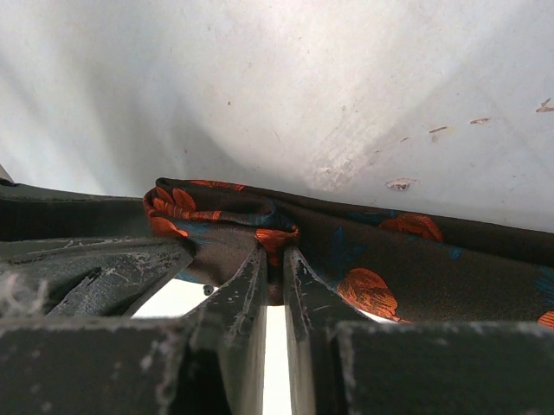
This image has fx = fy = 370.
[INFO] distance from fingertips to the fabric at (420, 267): 6 cm
